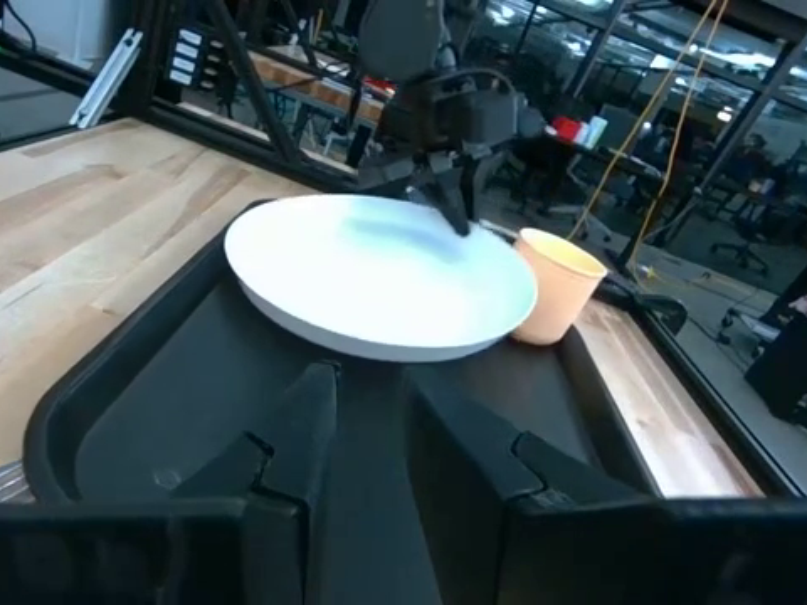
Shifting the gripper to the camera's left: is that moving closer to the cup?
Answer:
No
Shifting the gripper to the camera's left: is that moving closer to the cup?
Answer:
No
